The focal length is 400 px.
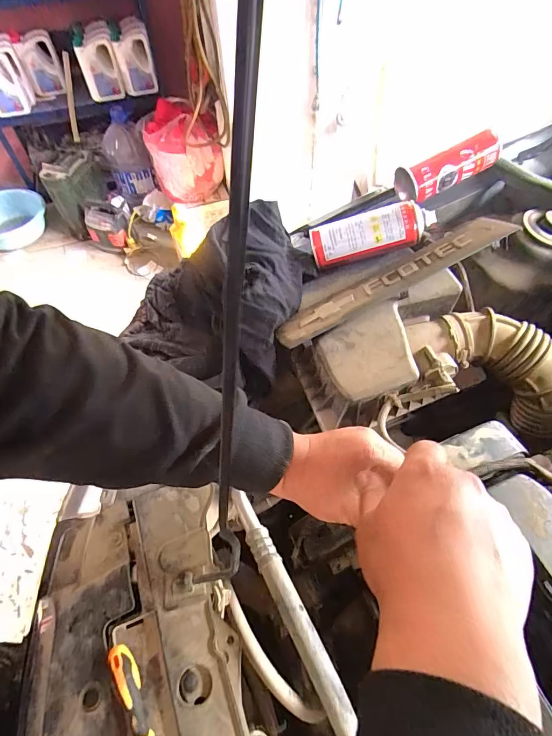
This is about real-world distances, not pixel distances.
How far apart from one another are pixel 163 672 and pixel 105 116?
206.8 cm

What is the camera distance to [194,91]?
1.481 metres

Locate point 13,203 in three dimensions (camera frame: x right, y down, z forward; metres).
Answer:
(-1.263, -0.791, 1.962)

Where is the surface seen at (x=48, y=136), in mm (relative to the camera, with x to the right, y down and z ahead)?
(-1026, -1040, 1846)

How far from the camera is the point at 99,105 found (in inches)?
70.28

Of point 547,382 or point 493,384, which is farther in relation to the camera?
point 493,384

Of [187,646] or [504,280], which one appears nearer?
[187,646]

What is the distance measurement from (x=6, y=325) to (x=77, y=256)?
1745mm

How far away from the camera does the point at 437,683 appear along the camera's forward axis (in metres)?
0.158

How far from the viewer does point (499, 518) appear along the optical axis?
0.249m

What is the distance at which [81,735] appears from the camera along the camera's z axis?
355 millimetres

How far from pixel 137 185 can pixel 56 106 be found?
42.0cm

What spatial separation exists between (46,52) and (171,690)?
2228 millimetres

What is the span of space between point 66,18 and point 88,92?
234 millimetres

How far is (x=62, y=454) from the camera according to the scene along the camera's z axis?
295 millimetres

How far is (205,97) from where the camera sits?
1.419 meters

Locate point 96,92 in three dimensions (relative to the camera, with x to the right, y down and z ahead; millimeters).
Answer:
(-766, -1180, 1755)

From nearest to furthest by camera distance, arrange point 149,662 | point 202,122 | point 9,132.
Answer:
point 149,662 → point 202,122 → point 9,132

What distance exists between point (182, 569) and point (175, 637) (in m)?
0.062

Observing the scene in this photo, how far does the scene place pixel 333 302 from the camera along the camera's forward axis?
22.08 inches

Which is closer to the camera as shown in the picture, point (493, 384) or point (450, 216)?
point (450, 216)

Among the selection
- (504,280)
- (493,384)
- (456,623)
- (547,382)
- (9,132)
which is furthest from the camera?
(9,132)

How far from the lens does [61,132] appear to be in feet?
6.038
